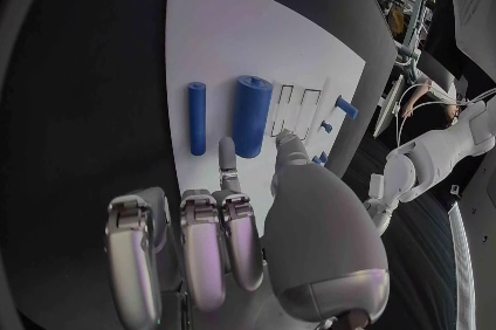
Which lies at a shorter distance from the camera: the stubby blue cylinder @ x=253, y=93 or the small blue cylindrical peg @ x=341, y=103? The stubby blue cylinder
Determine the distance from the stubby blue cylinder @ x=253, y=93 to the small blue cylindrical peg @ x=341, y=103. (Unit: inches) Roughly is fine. Around 9 inches
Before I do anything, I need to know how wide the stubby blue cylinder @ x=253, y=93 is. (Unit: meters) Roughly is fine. Around 0.03 meters
